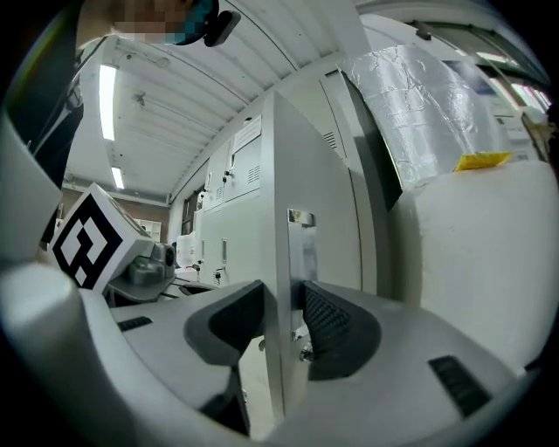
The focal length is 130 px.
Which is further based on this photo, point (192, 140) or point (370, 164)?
point (192, 140)

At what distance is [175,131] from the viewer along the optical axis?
5.182ft

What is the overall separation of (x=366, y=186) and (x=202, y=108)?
2.25m

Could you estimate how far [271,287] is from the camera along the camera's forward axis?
0.10 metres

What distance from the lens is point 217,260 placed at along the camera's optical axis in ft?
1.99

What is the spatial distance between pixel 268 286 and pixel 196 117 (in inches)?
96.16

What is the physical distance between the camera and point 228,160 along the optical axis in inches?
27.17

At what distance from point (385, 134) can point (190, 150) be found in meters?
3.01

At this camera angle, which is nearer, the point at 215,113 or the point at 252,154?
the point at 252,154

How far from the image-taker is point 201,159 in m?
2.24

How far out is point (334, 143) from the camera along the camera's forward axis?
1.088 ft

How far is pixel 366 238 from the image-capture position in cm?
26.3

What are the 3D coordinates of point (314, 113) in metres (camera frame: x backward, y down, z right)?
(-0.382, -0.376, 0.114)

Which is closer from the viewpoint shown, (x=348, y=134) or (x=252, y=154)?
(x=348, y=134)

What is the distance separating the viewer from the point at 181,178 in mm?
3003

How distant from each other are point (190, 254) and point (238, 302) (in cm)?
204.6

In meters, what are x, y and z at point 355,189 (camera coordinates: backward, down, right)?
(-0.287, -0.076, 0.178)
